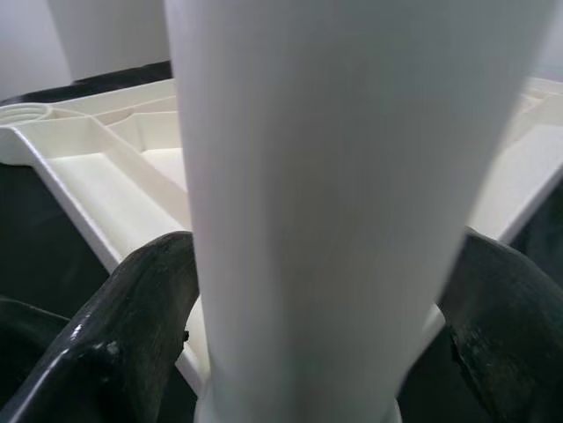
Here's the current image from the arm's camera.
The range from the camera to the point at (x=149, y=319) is 64 millimetres.
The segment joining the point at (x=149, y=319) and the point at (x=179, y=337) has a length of 9 millimetres.
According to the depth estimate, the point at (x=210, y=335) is 77 millimetres from the camera.
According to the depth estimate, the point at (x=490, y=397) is 68 millimetres from the camera.
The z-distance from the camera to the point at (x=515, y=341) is 62 millimetres.
